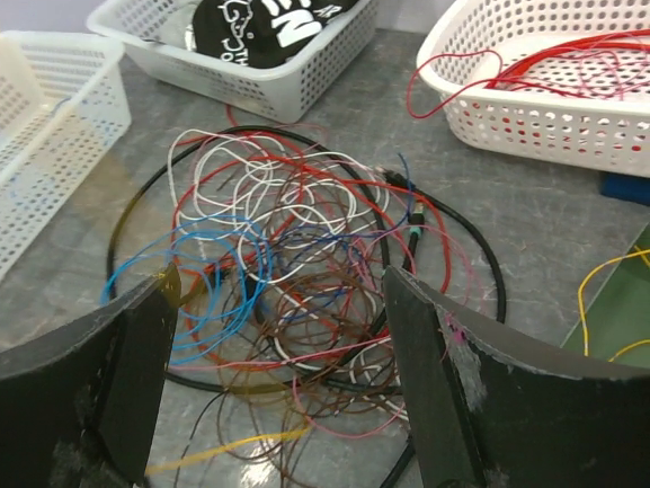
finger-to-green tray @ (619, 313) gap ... 30.7 cm
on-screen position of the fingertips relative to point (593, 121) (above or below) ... Below
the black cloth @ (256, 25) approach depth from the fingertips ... 37.3 cm
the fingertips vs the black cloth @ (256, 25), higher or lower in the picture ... Lower
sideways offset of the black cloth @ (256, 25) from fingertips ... Left 2.8 cm
